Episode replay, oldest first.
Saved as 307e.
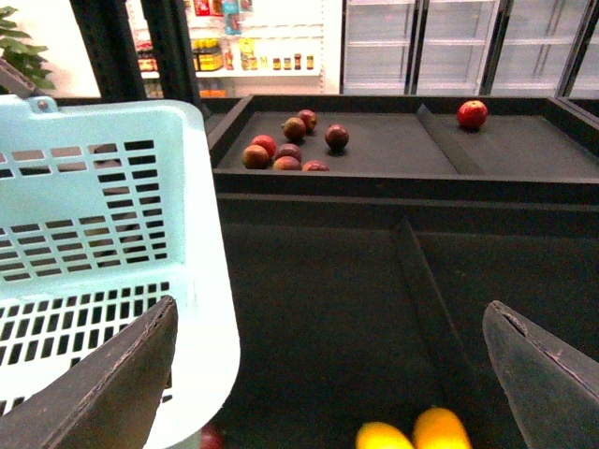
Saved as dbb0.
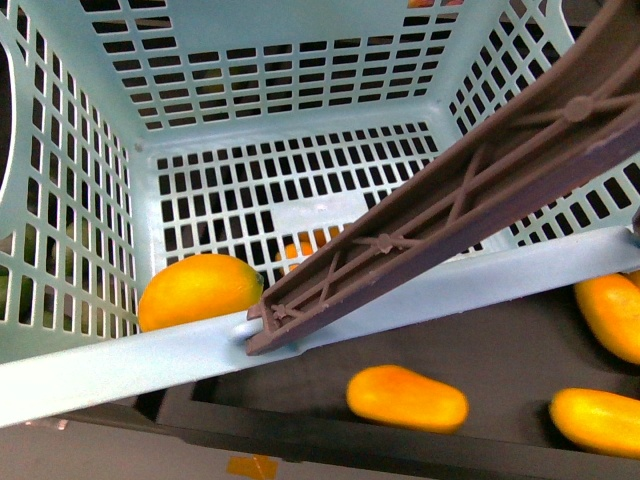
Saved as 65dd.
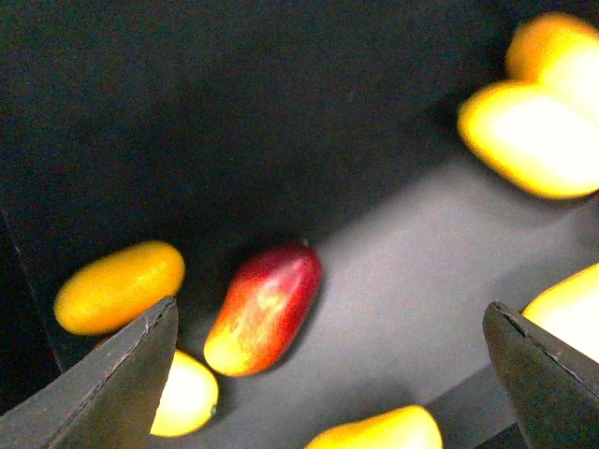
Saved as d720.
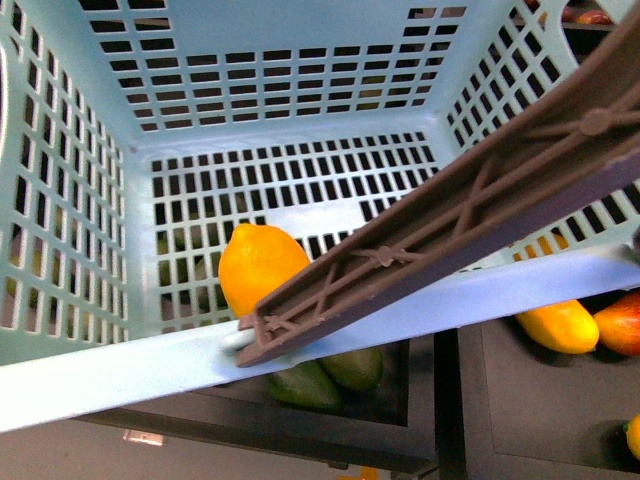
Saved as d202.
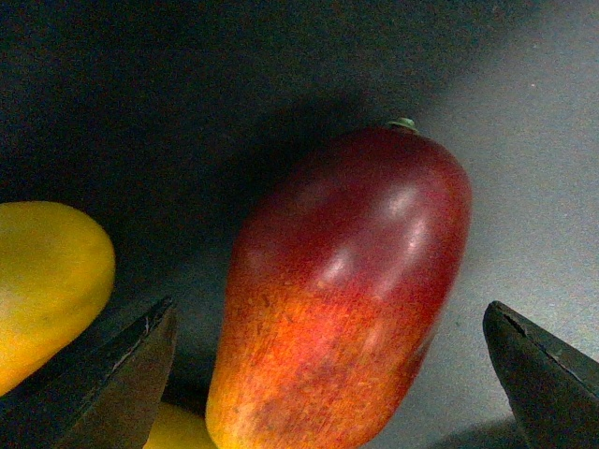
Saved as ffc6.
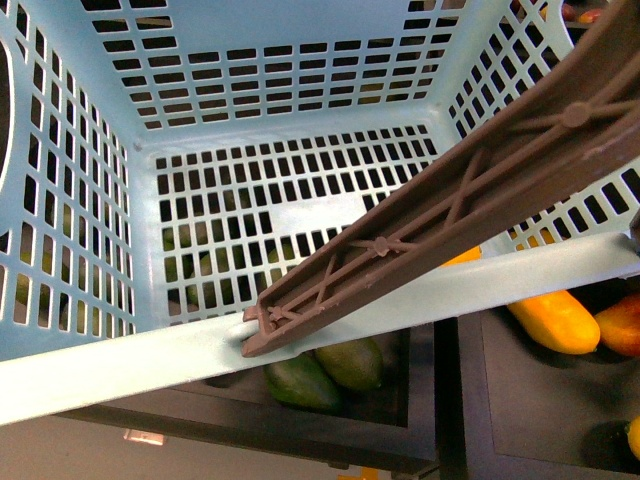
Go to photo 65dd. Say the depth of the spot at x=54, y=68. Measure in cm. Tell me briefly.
Roughly 43.0 cm from the viewpoint.
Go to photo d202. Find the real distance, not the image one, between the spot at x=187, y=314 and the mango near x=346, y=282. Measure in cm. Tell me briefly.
Straight line: 9.5 cm.
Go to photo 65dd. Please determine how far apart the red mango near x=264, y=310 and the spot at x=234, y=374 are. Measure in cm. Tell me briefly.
About 5.8 cm, straight-line.
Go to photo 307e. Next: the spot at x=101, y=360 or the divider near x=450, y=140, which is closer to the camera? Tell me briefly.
It looks like the spot at x=101, y=360 is nearer.
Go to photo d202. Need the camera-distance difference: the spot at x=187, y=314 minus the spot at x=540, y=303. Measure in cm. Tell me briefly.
2.6 cm behind.
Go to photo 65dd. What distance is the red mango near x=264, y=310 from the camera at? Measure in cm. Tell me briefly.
Around 27.3 cm.
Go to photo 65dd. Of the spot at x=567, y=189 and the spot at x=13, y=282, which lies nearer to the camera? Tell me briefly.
That's the spot at x=567, y=189.
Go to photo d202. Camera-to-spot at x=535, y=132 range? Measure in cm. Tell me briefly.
12.3 cm.
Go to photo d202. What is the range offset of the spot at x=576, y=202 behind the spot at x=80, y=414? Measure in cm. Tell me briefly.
By about 6.3 cm.
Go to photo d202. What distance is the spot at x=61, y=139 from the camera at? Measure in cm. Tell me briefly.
Roughly 15.4 cm from the viewpoint.
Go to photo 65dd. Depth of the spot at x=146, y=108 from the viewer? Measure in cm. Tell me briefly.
39.8 cm, roughly.
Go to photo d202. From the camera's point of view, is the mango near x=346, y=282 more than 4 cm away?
Yes
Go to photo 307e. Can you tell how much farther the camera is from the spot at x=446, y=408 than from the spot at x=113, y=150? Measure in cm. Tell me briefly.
The gap is 12.8 cm.
